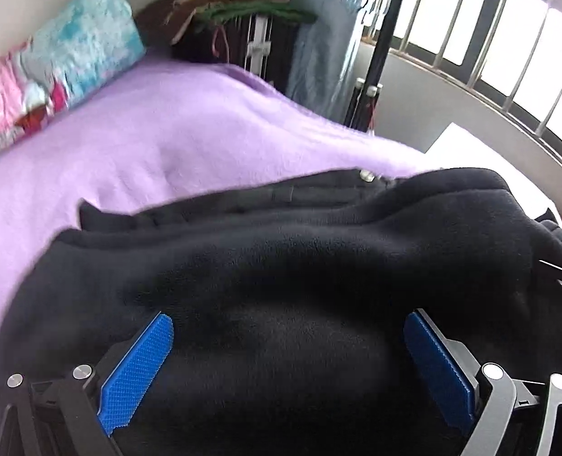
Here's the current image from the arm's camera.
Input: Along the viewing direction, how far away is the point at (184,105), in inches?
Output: 18.6in
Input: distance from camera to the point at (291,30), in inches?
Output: 29.1in
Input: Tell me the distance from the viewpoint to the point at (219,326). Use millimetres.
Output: 117mm
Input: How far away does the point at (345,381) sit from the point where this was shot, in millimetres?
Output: 99mm
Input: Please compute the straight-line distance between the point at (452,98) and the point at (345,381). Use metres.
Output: 0.878m
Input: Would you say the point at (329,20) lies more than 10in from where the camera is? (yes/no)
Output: Yes
